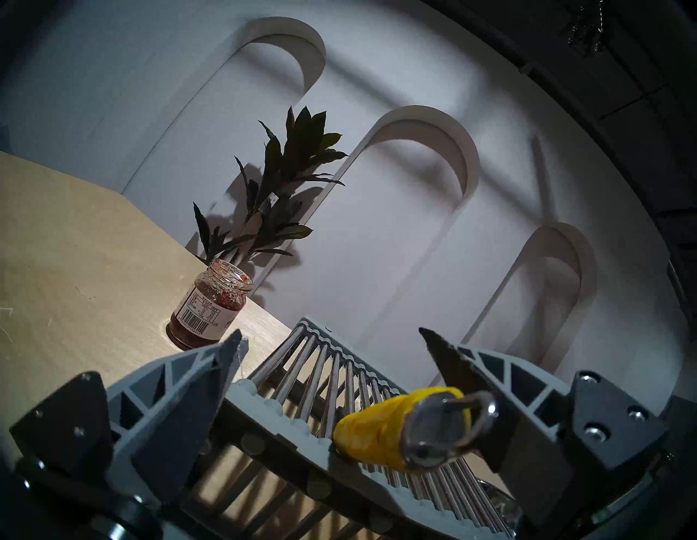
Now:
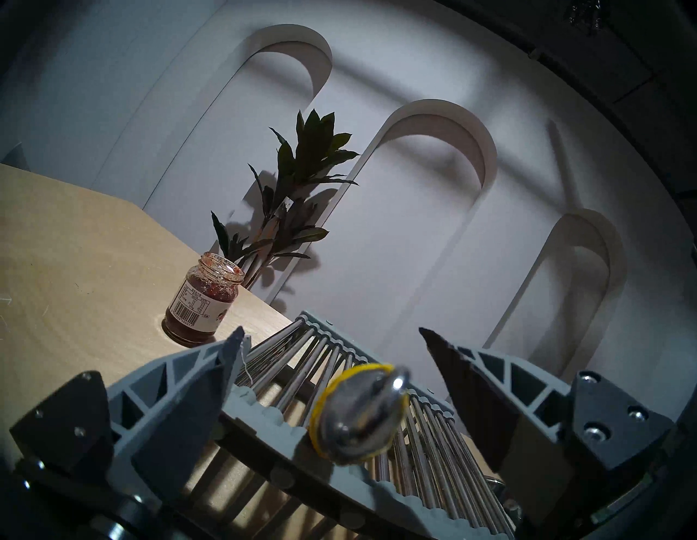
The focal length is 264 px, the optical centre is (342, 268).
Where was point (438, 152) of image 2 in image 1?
[423, 158]
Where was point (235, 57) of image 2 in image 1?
[226, 46]
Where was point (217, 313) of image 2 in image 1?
[226, 322]
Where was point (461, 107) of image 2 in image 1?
[448, 115]
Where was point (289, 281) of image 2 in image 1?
[269, 277]
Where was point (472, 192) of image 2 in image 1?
[453, 200]
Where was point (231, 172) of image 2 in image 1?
[214, 163]
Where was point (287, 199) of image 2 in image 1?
[272, 195]
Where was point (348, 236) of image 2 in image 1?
[332, 235]
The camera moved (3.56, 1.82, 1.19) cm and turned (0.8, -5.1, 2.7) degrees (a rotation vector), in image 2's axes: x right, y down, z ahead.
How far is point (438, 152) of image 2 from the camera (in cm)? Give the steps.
In image 1: (423, 158)
Lens distortion: small
Corrected for the turn = (423, 158) rotated by (-0.8, 5.1, -2.7) degrees = (444, 155)
Disparity in x = 444 - 438 = 6 px, too small to triangulate
Depth by eye ~ 181.0 cm
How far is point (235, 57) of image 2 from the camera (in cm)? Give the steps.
In image 1: (226, 46)
Lens distortion: too large to triangulate
Depth by eye ~ 178.0 cm
